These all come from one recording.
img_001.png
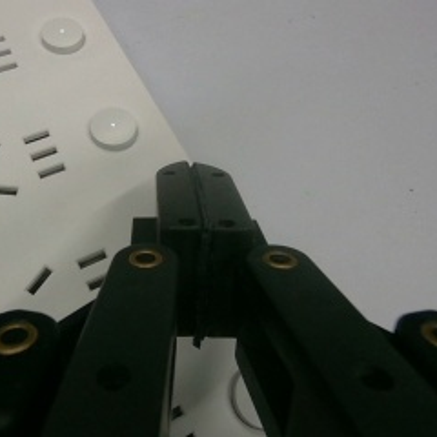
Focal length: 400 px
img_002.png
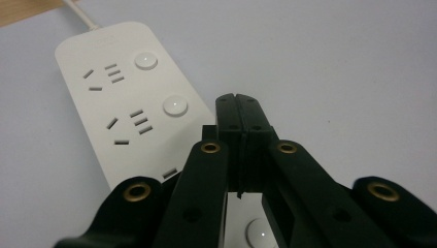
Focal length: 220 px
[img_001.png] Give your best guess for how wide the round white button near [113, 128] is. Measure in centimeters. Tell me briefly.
Maybe 1.4 centimetres.
